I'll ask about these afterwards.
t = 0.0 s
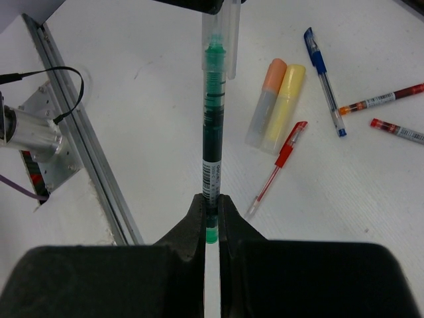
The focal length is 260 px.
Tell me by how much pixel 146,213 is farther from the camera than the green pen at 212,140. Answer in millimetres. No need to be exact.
271
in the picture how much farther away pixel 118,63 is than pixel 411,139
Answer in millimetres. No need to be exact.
168
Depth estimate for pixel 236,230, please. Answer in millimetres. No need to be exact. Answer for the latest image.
91
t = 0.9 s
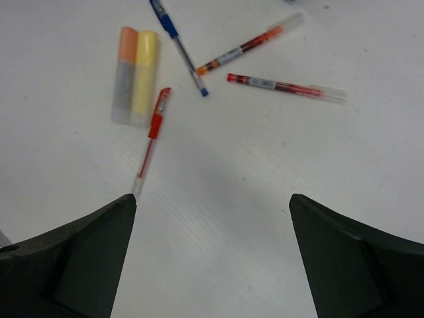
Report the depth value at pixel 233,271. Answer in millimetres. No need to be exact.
311
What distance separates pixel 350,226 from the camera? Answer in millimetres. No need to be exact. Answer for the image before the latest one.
297
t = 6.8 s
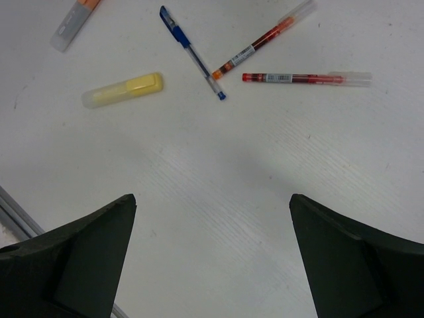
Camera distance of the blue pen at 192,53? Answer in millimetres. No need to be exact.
328
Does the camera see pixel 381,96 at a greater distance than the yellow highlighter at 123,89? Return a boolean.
False
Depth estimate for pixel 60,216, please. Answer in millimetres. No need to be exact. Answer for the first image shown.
449
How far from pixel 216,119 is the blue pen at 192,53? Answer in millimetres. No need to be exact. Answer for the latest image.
90
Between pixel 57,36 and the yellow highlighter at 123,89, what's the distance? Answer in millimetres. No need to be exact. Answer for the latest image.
149
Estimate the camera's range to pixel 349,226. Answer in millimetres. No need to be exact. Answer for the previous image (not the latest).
94
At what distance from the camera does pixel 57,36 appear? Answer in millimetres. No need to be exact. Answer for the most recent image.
383
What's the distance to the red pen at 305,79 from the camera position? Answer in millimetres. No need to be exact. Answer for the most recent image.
295
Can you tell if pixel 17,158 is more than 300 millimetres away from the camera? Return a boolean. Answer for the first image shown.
True
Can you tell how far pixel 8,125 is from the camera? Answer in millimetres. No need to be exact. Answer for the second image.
341
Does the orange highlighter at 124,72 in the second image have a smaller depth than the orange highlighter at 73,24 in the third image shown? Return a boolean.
True
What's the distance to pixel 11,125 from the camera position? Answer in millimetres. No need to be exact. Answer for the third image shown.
403
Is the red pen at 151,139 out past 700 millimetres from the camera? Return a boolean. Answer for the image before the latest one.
False
